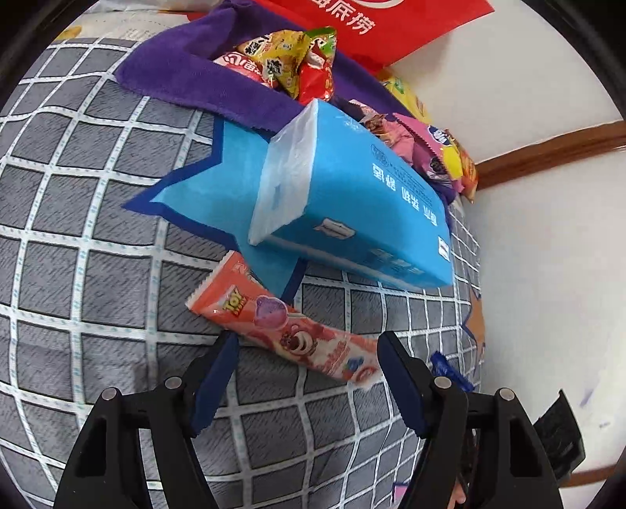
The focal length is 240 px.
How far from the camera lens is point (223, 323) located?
0.366 feet

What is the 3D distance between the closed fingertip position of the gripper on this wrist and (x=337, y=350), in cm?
1.9

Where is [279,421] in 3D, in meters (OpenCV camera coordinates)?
(-0.016, 0.085, 0.119)

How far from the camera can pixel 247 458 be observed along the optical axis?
9.8 cm

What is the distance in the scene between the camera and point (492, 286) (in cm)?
49.3

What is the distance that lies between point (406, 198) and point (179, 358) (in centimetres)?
15.8

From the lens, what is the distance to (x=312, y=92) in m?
0.145

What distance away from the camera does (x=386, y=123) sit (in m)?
0.181

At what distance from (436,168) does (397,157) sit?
0.427 ft

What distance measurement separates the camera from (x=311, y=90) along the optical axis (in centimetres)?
14.4

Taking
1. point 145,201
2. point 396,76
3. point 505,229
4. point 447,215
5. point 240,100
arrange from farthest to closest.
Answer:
point 505,229, point 396,76, point 447,215, point 240,100, point 145,201

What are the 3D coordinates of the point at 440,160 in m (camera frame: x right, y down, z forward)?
(0.149, -0.126, 0.221)

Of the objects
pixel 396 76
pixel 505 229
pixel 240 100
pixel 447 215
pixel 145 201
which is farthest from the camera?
pixel 505 229

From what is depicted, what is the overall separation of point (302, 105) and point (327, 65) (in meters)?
0.053

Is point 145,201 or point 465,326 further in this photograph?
point 465,326

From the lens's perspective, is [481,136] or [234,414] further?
[481,136]

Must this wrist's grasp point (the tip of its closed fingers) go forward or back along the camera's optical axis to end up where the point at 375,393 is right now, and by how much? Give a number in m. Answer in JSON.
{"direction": "forward", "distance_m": 0.038}

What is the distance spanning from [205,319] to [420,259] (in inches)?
5.15

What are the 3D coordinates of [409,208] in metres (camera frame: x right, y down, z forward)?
(0.064, -0.040, 0.140)

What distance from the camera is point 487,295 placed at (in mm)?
501

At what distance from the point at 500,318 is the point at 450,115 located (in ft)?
1.657

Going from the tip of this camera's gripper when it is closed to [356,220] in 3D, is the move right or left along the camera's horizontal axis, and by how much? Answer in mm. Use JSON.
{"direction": "right", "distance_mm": 23}

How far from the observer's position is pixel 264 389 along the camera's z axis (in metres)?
0.121

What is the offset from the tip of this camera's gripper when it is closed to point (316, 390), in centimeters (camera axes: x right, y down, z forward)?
(0.5, 4.0, 0.9)

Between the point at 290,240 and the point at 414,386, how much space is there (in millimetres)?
90

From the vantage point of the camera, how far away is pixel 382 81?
0.279m

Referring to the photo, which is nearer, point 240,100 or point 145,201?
point 145,201
